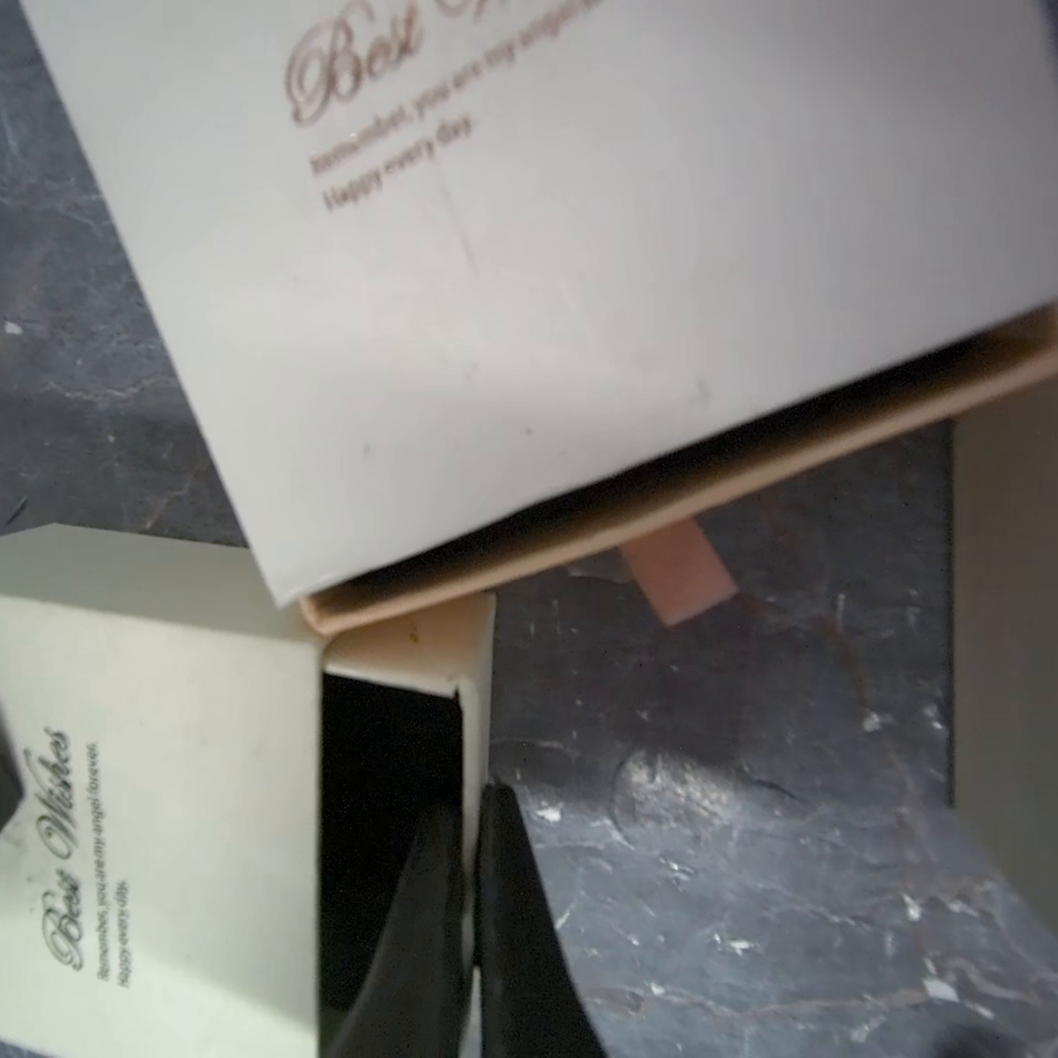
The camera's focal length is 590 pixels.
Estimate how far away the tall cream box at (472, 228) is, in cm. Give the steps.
Physical span: about 9.5 cm
Edge pixels: (157, 323), (1054, 53)
Span in pixels = sqrt((1054 - 157)^2 + (323 - 53)^2) = 937 px
Distance = focal length * physical span / span in pixels = 590 * 9.5 / 937 = 6.0 cm
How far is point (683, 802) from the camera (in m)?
0.108
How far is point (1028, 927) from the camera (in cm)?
9.9
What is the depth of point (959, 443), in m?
0.087
